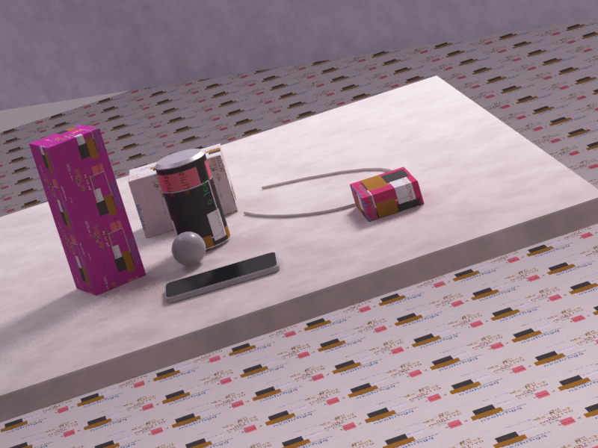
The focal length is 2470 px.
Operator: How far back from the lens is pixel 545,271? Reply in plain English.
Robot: Around 4.73 meters.
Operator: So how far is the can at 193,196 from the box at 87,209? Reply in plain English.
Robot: I'd say 0.14 meters.
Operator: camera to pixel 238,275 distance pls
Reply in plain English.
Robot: Pixel 238,275 sits about 2.95 meters away.
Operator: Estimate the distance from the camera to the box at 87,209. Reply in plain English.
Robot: It's roughly 3.06 meters from the lens.
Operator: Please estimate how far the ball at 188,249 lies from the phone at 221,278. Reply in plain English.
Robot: Roughly 0.11 meters.
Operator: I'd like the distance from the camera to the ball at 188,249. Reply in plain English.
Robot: 3.06 meters or so.
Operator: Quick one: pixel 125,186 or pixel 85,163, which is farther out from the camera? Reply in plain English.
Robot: It would be pixel 125,186.
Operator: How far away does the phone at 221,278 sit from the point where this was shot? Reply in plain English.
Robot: Depth: 2.96 meters.
